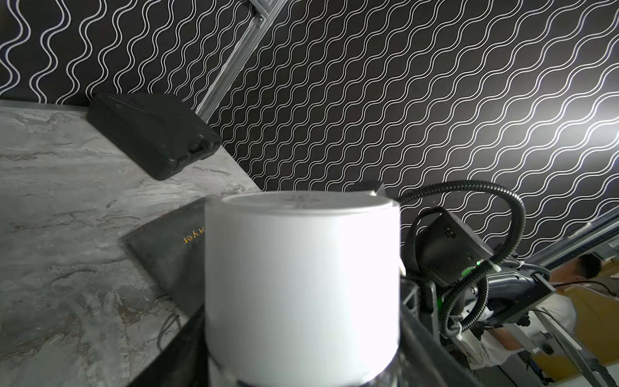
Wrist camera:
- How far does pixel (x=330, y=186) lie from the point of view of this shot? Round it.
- 73 cm
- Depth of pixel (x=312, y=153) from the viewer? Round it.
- 73 cm
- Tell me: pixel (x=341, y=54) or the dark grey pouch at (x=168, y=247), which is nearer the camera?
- The dark grey pouch at (x=168, y=247)
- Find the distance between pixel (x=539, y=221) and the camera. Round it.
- 57 cm
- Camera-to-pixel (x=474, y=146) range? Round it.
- 59 cm
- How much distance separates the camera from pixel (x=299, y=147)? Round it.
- 74 cm
